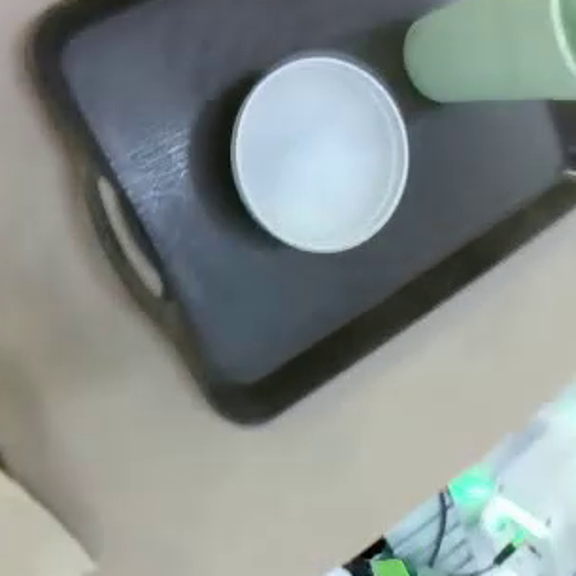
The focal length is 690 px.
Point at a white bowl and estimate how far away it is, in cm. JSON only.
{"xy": [320, 153], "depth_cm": 41.6}
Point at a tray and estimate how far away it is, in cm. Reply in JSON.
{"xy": [144, 63], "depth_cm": 38.9}
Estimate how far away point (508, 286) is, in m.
0.531
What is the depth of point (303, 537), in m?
0.508
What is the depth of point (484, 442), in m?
0.557
